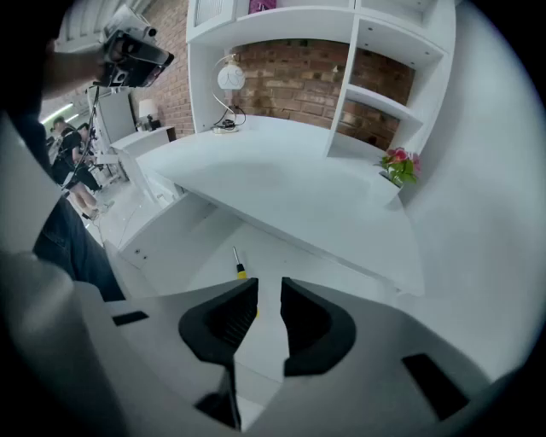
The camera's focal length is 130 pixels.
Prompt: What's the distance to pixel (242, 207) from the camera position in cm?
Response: 23.1 cm.

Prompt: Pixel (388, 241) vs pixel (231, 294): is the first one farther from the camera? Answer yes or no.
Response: Yes.

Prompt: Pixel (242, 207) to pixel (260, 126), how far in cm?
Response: 66.8 cm.

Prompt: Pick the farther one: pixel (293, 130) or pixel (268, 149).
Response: Pixel (293, 130).

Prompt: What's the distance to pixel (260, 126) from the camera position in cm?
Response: 66.3 cm.

